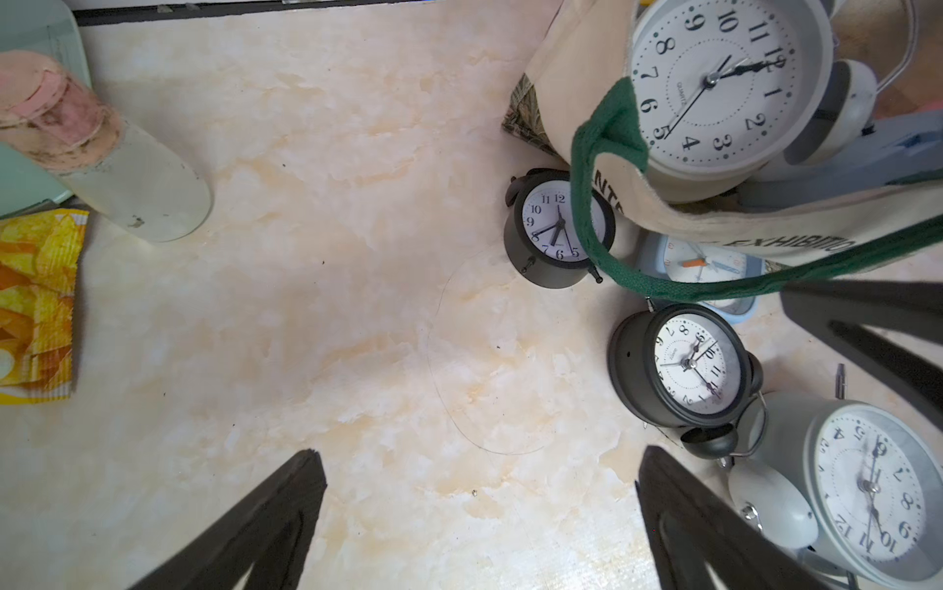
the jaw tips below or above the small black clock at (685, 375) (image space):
Below.
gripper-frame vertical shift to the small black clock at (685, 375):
Down by 7.6 cm.
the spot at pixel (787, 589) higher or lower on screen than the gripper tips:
Lower.
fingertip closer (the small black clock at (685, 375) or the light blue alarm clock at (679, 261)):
The small black clock.
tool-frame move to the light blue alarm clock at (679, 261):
Right by 17.3 cm, down by 2.3 cm, forward by 19.5 cm.
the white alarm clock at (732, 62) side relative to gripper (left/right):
Right.
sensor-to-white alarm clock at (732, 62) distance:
18.6 cm.
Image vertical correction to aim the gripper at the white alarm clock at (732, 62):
Up.
